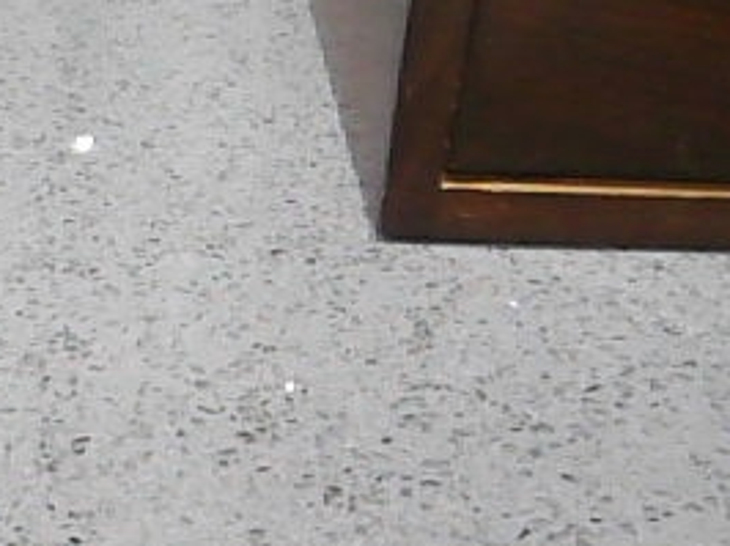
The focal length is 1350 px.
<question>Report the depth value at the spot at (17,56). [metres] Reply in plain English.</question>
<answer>The z-distance from the camera to the spot at (17,56) is 0.345 m.</answer>
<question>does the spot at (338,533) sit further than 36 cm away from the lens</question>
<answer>nope</answer>
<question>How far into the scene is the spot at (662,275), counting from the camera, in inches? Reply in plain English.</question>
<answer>From where the picture was taken, the spot at (662,275) is about 11.0 in away.</answer>
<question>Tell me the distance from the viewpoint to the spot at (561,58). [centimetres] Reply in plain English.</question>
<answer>Seen from the camera, the spot at (561,58) lies at a depth of 26.5 cm.</answer>
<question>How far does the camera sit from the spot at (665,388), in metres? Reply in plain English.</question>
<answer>The distance from the camera to the spot at (665,388) is 0.246 m.</answer>
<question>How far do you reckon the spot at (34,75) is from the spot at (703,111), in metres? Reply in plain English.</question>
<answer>The segment joining the spot at (34,75) and the spot at (703,111) has a length of 0.161 m.</answer>
